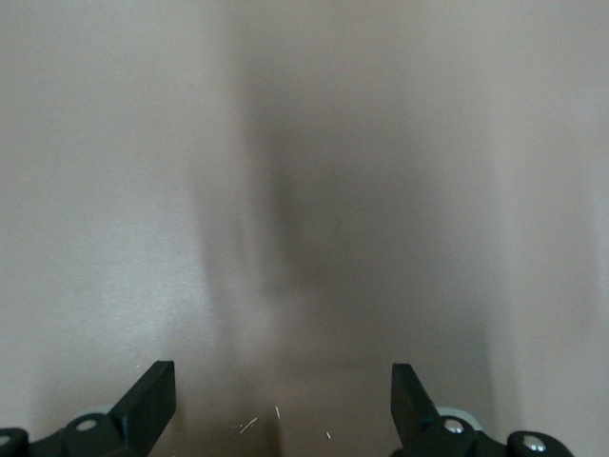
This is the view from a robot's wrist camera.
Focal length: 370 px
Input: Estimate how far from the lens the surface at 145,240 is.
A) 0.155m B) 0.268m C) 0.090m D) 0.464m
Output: B) 0.268m
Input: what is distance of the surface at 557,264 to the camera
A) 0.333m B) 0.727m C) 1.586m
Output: A) 0.333m
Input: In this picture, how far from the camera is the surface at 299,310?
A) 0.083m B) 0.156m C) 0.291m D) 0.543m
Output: C) 0.291m
